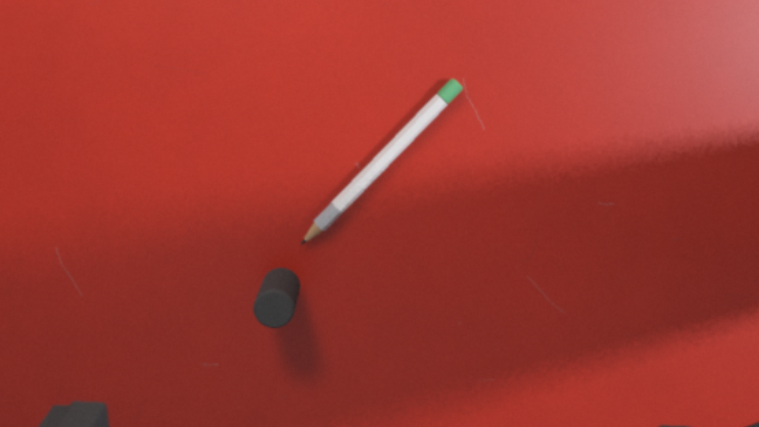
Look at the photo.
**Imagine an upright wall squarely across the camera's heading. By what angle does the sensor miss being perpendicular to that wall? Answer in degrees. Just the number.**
15

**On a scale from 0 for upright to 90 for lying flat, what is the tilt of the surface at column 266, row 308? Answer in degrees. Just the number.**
90

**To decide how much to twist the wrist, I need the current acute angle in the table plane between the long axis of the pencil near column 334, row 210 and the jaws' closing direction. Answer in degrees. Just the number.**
48

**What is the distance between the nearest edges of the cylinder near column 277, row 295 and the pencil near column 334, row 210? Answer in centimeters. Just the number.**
1.7

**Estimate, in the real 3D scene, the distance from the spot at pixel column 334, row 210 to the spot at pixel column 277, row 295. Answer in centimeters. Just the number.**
5.6

